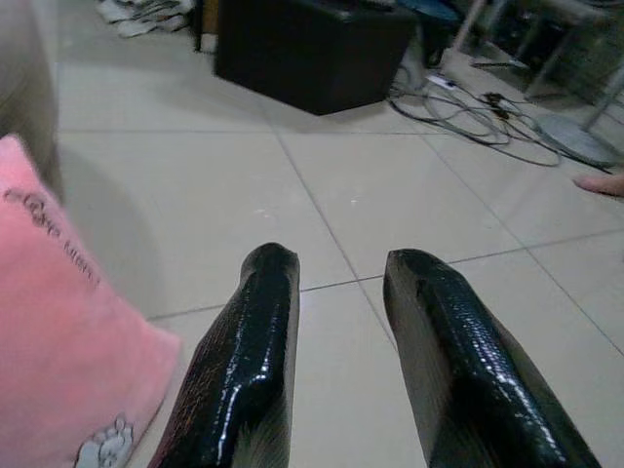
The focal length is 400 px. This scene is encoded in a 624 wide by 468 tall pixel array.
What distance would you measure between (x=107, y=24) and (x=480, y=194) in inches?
51.36

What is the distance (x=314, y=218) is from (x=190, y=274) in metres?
0.31

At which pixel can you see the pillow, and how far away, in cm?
(58, 341), 38.5 cm

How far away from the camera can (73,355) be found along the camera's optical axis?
1.310ft

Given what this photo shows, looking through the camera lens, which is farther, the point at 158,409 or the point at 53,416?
the point at 158,409

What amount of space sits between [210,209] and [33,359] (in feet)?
1.70

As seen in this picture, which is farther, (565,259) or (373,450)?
(565,259)

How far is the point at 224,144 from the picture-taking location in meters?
1.00

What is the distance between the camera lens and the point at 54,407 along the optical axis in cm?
38.0

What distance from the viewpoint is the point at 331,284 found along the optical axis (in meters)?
0.80

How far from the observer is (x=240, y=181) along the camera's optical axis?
0.93 metres

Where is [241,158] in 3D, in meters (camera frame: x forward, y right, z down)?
(0.986, -0.175, -0.179)

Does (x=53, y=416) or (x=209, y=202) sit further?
(x=209, y=202)

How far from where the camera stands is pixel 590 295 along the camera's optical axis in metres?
0.95

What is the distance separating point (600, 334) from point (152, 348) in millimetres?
919

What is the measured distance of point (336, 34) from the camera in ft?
3.43

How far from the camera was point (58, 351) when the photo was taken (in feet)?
1.26

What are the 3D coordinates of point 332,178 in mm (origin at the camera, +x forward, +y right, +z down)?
(1017, 55, -132)
